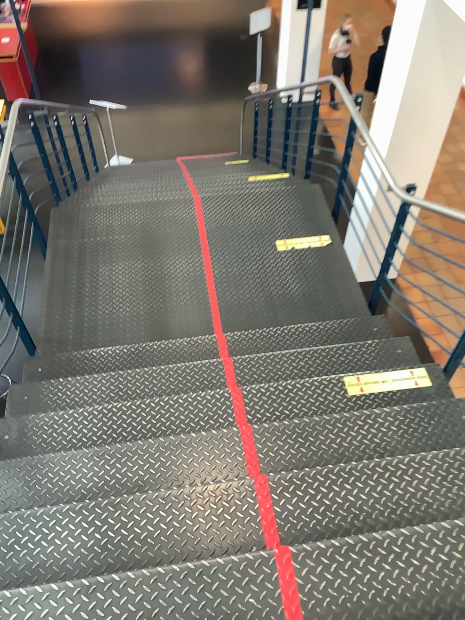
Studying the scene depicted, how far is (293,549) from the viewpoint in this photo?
1.66 meters

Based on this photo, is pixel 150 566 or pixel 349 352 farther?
pixel 349 352

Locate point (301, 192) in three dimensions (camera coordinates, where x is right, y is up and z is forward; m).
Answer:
(0.57, 0.97, 4.43)

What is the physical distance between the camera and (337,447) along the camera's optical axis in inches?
85.1

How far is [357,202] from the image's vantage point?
12.3ft

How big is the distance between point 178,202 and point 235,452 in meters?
2.66

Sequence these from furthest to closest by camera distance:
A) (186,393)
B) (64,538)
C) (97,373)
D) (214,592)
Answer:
(97,373) > (186,393) > (64,538) > (214,592)

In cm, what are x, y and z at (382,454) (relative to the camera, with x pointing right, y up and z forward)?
(58, -56, 210)

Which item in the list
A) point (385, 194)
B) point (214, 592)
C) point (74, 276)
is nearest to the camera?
point (214, 592)

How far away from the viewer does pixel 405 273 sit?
3.09 m

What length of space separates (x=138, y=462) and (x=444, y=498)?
3.78 ft

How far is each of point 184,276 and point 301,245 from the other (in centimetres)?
87

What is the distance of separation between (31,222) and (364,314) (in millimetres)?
2275

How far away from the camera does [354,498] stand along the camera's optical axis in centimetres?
188

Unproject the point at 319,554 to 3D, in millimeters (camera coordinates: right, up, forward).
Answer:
(260, -731, 1630)

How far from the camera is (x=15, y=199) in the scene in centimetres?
341

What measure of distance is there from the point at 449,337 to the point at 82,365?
1955 millimetres

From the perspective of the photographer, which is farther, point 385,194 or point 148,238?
point 148,238

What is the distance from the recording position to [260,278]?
12.3ft

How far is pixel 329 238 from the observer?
13.0ft

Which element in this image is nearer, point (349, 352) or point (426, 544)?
point (426, 544)

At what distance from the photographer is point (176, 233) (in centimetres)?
404

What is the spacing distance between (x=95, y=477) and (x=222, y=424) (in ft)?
1.89
